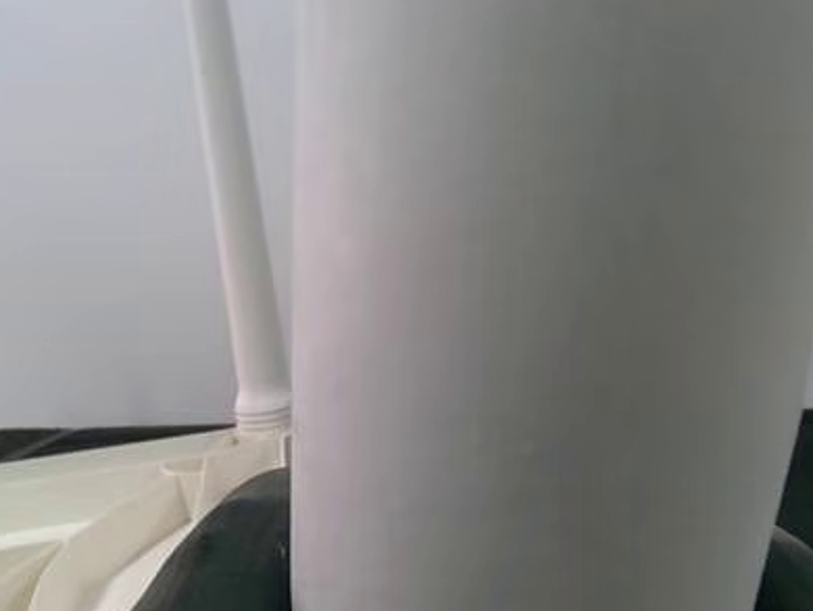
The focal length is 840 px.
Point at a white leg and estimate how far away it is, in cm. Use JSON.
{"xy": [486, 520], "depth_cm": 5.4}
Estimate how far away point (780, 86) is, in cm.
5.5
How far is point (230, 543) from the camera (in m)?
0.069
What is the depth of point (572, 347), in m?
0.053
